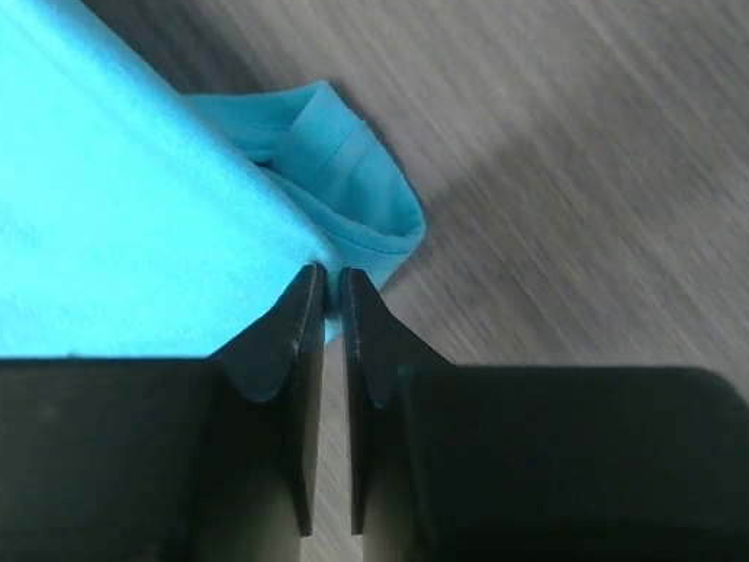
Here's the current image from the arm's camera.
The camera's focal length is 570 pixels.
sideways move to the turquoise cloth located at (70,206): 3.7 in left
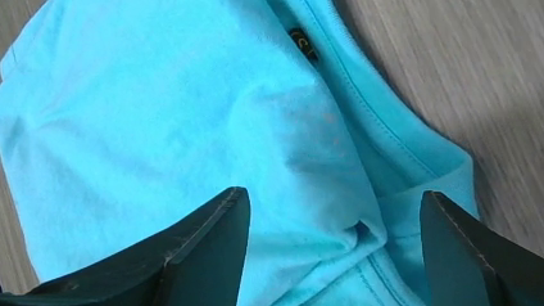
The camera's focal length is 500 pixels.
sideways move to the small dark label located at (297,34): 0.6 in left
